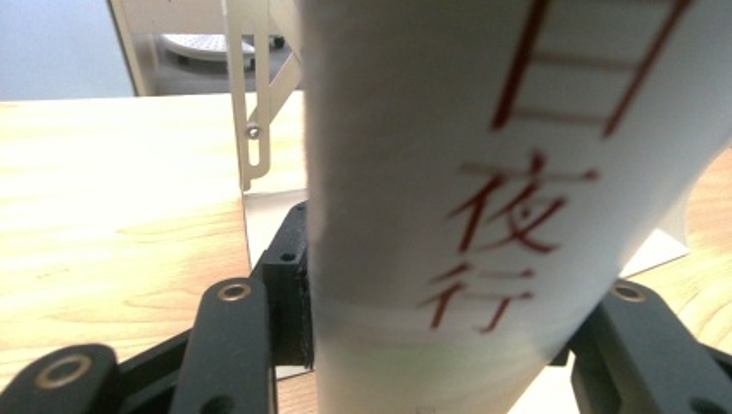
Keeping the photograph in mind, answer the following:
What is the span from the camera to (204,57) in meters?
1.659

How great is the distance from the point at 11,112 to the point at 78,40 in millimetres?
1045

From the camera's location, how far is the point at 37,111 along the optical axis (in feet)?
1.005

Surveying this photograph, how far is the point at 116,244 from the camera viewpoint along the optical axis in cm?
21.7

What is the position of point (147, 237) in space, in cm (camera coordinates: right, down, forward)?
(-13.1, 1.8, 22.4)

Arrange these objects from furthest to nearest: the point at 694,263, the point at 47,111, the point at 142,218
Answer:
the point at 47,111, the point at 694,263, the point at 142,218

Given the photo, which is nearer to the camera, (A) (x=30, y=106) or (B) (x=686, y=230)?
(B) (x=686, y=230)

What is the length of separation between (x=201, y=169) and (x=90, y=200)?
0.233 ft

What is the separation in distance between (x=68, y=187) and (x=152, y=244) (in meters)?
0.084

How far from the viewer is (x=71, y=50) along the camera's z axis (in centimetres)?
109.4

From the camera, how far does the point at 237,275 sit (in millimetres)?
212

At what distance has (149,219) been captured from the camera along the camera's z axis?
9.22 inches

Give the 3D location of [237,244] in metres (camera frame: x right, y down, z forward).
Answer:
(-0.079, 0.023, 0.230)

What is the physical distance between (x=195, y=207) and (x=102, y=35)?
119.9cm

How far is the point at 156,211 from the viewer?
241 millimetres

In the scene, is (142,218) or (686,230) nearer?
(142,218)

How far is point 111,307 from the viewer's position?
187 mm

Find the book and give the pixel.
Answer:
[484, 207]
